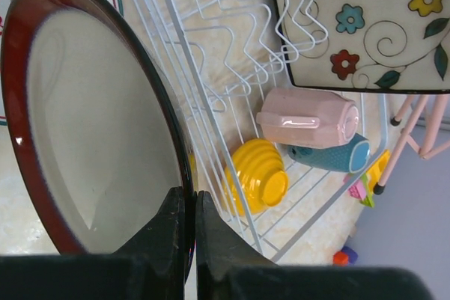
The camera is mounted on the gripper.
Operator: If one sentence says the pink cup seen at [305, 118] is not left of centre and another says the pink cup seen at [305, 118] is not right of centre, which sentence is wrong, the second or the first?
Robot: the second
Operator: Would the NumPy slice img[:, :img.shape[1] // 2] include the pink cup seen at [305, 118]?
Robot: no
